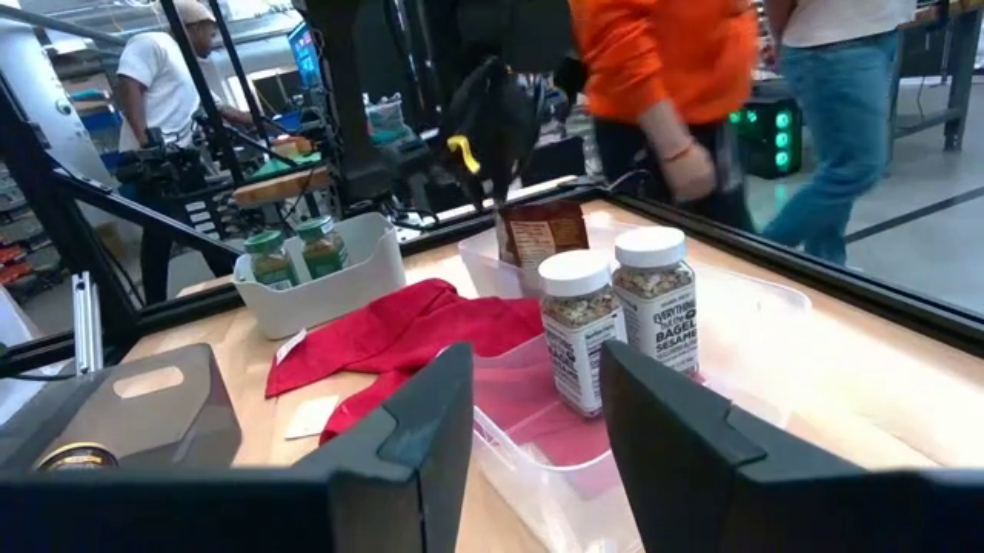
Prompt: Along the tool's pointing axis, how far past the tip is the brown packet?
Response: Looks like 327 mm.

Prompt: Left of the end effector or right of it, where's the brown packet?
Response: right

